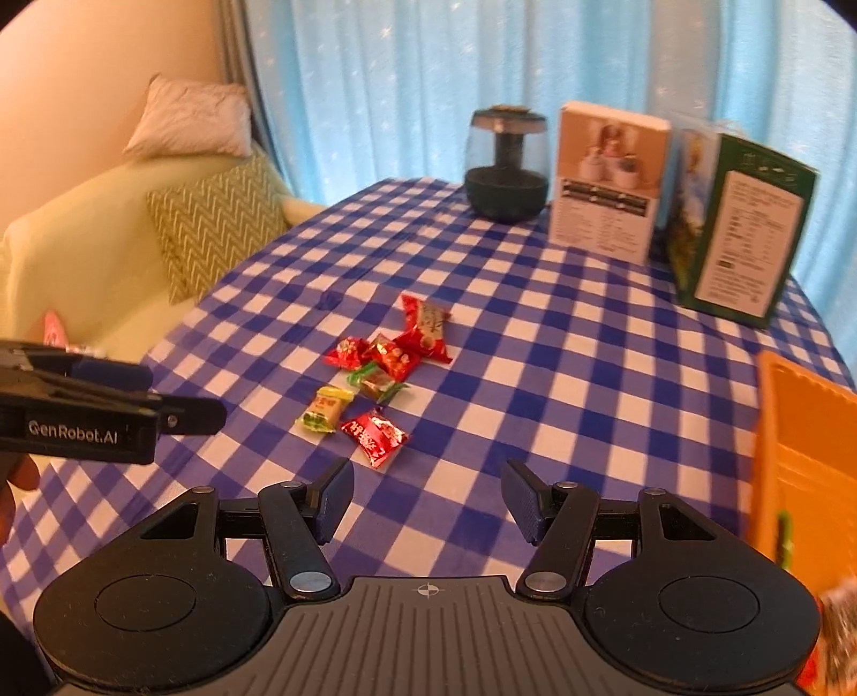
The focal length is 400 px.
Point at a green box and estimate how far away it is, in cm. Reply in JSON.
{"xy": [742, 196], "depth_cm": 27.4}
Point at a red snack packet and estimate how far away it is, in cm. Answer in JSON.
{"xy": [379, 438], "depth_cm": 26.7}
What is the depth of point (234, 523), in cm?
8.1
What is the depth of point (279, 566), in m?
0.060
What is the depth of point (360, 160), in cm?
106.5
